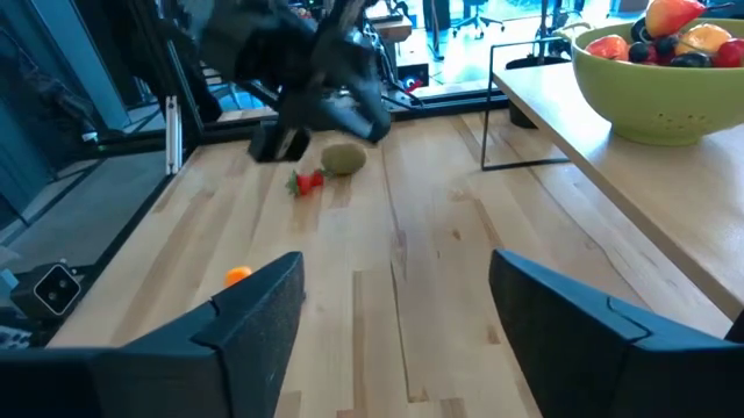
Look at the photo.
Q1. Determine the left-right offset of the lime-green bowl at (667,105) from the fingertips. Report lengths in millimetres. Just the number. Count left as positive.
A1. -184

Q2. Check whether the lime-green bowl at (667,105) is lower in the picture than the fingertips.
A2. no

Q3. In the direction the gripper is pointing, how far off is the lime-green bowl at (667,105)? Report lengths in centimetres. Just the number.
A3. 15.9

